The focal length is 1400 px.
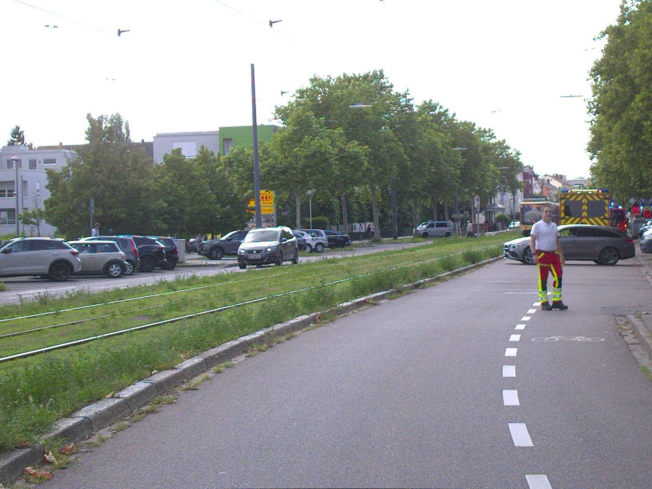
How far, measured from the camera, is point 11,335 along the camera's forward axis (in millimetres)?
20203

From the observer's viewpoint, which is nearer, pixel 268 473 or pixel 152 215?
pixel 268 473

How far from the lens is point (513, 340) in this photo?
17286 millimetres

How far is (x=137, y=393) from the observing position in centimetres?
1145

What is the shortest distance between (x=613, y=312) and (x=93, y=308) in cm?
967

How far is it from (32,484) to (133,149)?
68.6 metres

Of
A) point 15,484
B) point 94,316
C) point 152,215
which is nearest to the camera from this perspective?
point 15,484

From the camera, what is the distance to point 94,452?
9.20 m

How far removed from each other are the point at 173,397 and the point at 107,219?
215 feet

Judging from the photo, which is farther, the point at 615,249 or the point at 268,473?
the point at 615,249

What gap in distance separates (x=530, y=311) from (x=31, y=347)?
9055mm

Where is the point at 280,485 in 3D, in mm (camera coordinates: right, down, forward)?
(-260, 1378, 8061)

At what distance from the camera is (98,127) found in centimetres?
7888

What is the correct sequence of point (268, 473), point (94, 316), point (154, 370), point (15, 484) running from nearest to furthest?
1. point (15, 484)
2. point (268, 473)
3. point (154, 370)
4. point (94, 316)

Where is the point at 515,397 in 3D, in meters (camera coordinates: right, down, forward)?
(1.59, 1.27, 11.71)

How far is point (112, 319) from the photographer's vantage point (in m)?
22.7

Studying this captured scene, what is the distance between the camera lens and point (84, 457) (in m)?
9.04

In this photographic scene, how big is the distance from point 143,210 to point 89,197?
3092 mm

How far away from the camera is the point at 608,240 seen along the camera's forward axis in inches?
1944

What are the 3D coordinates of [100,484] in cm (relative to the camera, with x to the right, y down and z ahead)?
(-131, 139, 815)

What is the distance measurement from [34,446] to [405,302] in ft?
56.8

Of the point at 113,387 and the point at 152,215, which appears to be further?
the point at 152,215

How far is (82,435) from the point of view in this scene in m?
9.48
